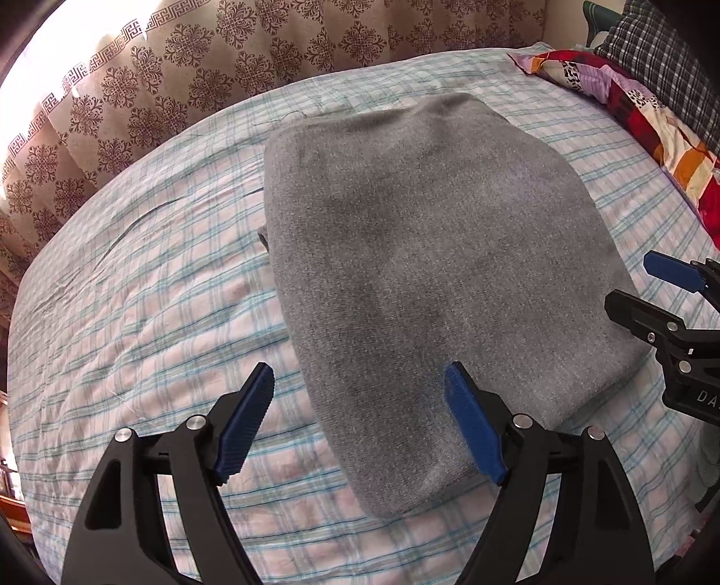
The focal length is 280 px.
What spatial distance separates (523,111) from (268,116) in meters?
0.362

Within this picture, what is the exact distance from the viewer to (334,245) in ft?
0.459

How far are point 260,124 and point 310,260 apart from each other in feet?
0.984

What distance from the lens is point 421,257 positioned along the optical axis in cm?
14.7

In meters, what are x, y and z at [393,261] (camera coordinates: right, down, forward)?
(0.020, -0.018, 0.146)

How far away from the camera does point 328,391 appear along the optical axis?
107 mm

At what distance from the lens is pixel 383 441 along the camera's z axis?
0.099 meters

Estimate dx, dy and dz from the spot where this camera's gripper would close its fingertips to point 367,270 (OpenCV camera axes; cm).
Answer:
(0.6, -4.7, 0.8)

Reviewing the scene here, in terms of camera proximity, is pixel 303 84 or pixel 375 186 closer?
pixel 375 186

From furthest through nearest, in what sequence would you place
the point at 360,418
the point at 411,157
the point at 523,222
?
the point at 411,157 > the point at 523,222 > the point at 360,418

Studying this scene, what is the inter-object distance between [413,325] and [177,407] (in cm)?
17.8

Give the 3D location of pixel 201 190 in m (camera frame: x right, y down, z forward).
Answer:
(-0.189, -0.128, 0.282)

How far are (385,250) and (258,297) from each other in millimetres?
104

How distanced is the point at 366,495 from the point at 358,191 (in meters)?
0.160

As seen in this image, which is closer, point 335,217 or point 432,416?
point 432,416

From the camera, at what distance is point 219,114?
35.2 cm

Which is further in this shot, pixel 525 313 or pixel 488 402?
pixel 525 313

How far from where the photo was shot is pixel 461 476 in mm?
88

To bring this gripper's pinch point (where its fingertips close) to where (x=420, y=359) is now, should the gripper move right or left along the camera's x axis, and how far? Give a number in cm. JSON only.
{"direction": "right", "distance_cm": 3.0}

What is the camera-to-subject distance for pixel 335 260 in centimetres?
13.5

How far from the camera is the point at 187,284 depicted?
0.217m

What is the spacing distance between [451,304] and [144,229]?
1.172 ft

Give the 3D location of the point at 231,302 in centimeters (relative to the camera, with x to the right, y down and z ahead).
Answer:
(-9.7, 0.6, 19.9)

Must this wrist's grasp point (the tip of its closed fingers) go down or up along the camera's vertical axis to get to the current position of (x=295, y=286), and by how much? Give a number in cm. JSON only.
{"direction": "up", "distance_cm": 3.9}

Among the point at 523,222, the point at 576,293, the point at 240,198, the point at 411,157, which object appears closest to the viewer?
the point at 576,293

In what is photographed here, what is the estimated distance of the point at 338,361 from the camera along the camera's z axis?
11.1cm

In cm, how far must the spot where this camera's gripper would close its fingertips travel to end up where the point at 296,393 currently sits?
5.8
